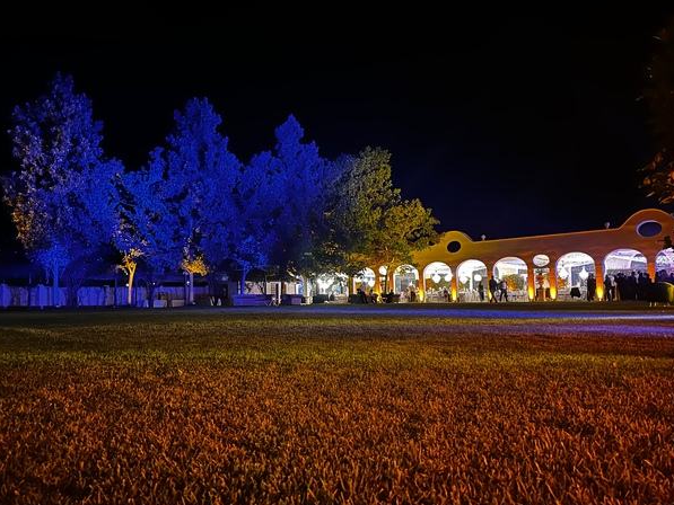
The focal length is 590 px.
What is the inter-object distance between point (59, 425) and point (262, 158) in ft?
116

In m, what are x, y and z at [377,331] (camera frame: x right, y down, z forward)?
(0.83, 1.64, 12.09)

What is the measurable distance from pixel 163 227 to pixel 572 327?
28339 mm

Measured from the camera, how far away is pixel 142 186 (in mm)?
35527

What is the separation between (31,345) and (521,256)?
40.5 metres

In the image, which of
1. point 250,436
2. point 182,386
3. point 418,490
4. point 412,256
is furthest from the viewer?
point 412,256

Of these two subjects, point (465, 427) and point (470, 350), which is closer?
point (465, 427)

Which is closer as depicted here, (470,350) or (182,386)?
(182,386)

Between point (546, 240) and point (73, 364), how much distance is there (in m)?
41.8

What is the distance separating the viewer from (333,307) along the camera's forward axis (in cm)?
3223

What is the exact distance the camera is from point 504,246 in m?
46.3

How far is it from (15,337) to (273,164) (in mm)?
27915

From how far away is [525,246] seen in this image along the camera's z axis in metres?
45.2

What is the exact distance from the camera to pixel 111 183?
35.5 m

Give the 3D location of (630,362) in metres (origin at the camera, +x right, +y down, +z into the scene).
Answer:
(3.40, 1.28, 6.90)

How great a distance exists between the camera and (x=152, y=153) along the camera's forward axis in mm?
36037

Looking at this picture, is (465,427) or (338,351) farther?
(338,351)

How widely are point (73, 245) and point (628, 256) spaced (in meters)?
38.0

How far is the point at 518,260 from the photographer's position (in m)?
48.9

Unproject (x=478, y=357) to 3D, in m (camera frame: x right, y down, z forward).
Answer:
(1.77, 1.33, 7.43)

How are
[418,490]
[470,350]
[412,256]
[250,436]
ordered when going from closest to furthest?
[418,490]
[250,436]
[470,350]
[412,256]

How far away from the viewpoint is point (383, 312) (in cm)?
2284

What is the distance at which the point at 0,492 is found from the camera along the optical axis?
2.48 metres
